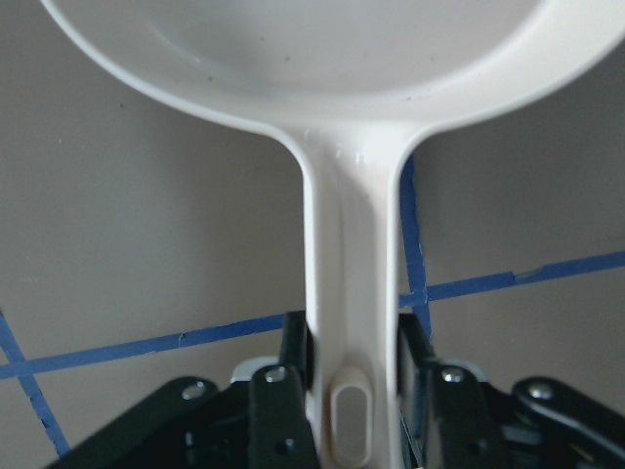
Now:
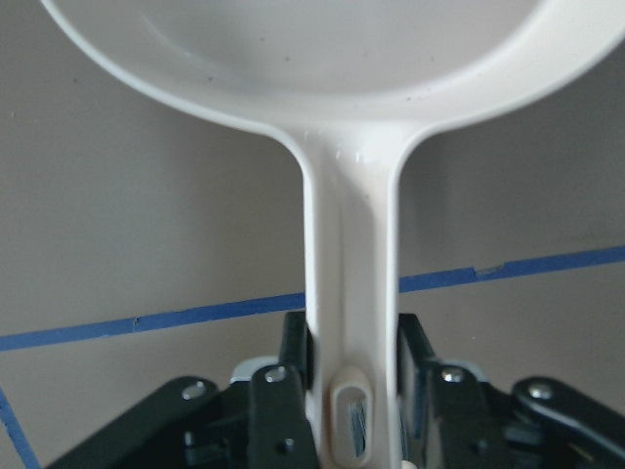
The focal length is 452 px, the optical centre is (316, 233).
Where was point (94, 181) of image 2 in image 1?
[139, 202]
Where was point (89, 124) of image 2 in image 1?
[133, 147]
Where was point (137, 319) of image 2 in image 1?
[182, 335]
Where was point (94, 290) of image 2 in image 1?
[140, 308]
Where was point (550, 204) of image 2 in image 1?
[586, 207]
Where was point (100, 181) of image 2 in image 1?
[144, 201]
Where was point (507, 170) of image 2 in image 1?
[543, 175]
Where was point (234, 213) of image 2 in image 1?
[276, 227]
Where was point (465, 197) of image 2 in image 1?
[502, 203]
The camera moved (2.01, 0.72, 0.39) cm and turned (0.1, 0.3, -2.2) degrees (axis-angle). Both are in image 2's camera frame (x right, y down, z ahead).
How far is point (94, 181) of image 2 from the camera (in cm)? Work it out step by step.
Match in image 1: (139, 202)
Lens distortion: small
Without the rotation = (139, 202) rotated by (-0.1, -0.3, 2.2) degrees = (138, 196)
Parallax in x = 138 - 94 = 44 px
Pixels from centre = 138 - 316 = -178 px
Depth = (focal length * move right - pixels from centre * move ahead) / parallax = (452 * 2.01 - (-178) * 0.39) / 44 = (908.52 - (-69.42)) / 44 = 977.94 / 44 = 22.2 cm
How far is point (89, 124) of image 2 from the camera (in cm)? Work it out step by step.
Match in image 1: (133, 147)
Lens distortion: small
Without the rotation = (133, 147) rotated by (-0.1, -0.3, 2.2) degrees = (134, 141)
Parallax in x = 134 - 89 = 45 px
Pixels from centre = 134 - 316 = -182 px
Depth = (focal length * move right - pixels from centre * move ahead) / parallax = (452 * 2.01 - (-182) * 0.39) / 45 = (908.52 - (-70.98)) / 45 = 979.5 / 45 = 21.8 cm
